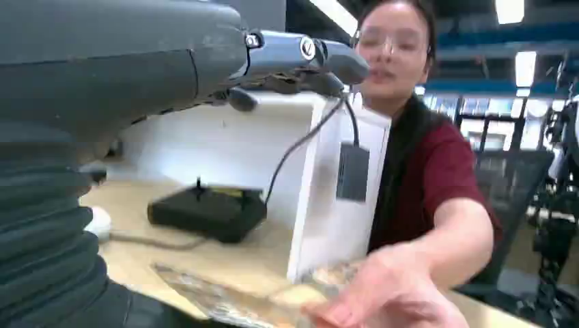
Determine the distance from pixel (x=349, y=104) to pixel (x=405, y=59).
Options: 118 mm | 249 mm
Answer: 249 mm
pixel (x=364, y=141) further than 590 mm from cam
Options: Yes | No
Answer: No
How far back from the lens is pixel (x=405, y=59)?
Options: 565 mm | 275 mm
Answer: 565 mm
